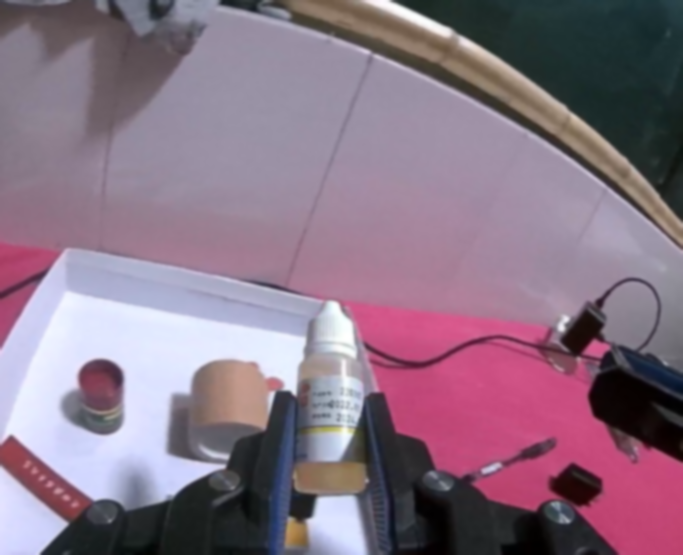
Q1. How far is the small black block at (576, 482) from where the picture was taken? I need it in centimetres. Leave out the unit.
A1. 29.3

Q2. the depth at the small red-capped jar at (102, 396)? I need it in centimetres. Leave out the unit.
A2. 18.7

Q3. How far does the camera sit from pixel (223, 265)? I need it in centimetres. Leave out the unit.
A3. 38.1

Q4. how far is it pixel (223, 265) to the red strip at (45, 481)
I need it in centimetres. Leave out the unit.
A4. 26.4

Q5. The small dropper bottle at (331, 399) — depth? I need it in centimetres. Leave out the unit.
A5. 10.7

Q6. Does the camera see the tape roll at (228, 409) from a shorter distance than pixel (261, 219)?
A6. Yep

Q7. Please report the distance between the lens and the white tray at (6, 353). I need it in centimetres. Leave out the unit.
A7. 17.6

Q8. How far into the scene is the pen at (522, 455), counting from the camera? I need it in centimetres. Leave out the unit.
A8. 32.6

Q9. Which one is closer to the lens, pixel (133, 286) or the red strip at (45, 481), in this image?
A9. red strip at (45, 481)

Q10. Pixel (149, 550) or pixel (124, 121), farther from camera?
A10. pixel (124, 121)

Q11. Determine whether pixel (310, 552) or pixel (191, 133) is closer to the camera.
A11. pixel (310, 552)

